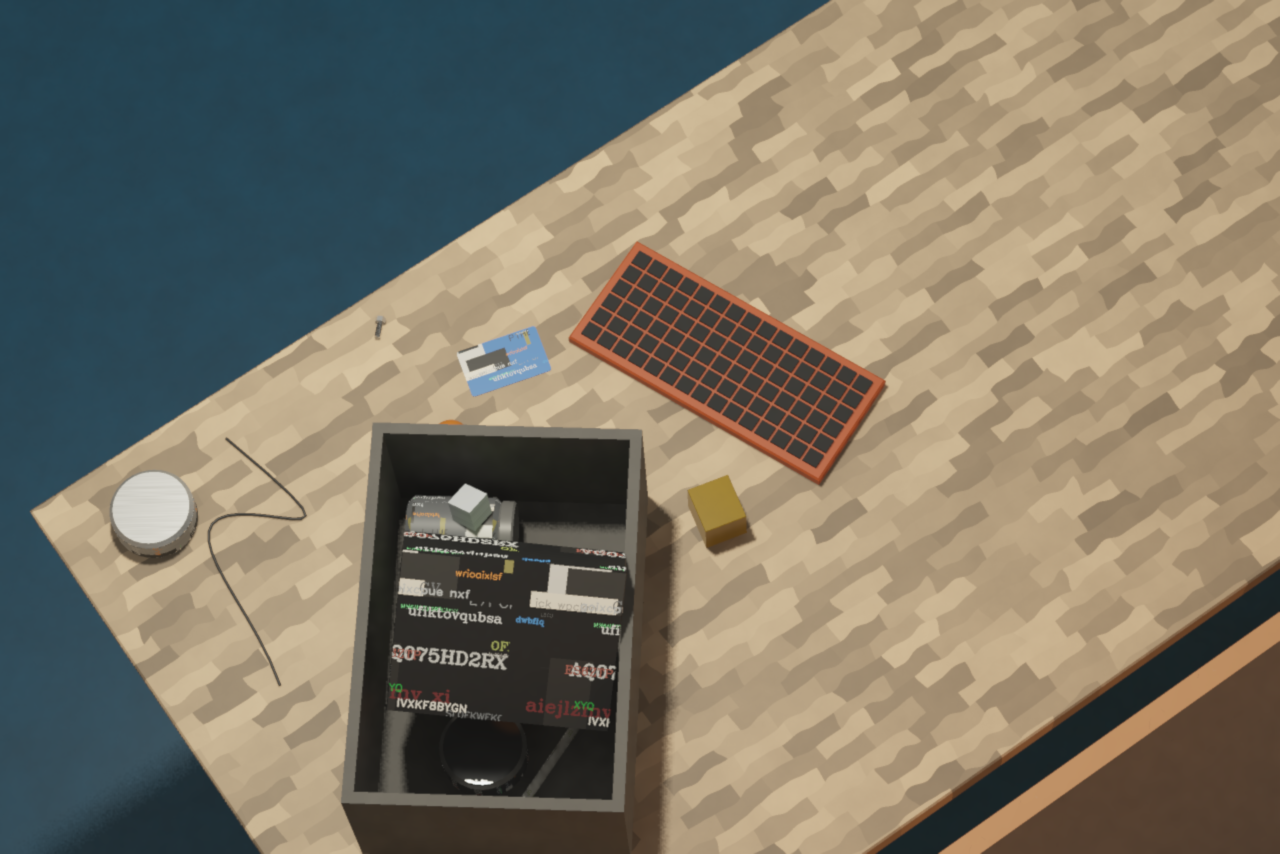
Depth reading at the can at (x=153, y=513)? In meters, please. Answer: Around 3.22m.
Give me the range from the camera to the keyboard at (x=727, y=362). In meters, please. Answer: Around 3.28m.
Who is nearer to the camera, the point at (x=596, y=465) or the point at (x=116, y=439)? Answer: The point at (x=596, y=465).
Tell me how far it is between the keyboard at (x=727, y=362) and the point at (x=279, y=508). In meters, please. Answer: Around 0.48m.
Quick one: the point at (x=124, y=717) nearer the lens than the point at (x=139, y=522)? Answer: No.
Say whether the box at (x=506, y=631) is located less than 1.8m from the camera that shot this. Answer: No.
what depth is the point at (x=279, y=508) at
In meters, please. Answer: Around 3.26m.
Check: the point at (x=892, y=42) nearer than 1.6m to camera? Answer: No.
